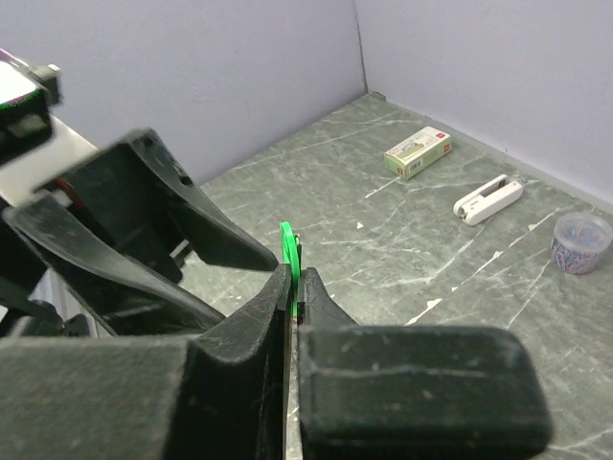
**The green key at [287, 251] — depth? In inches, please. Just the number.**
5.4

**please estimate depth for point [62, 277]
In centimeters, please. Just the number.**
20.4

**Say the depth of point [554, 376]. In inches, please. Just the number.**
16.0

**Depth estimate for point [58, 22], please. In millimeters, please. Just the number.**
547

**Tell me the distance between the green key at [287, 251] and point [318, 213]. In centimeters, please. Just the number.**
52.1

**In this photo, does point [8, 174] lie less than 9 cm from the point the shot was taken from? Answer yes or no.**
no

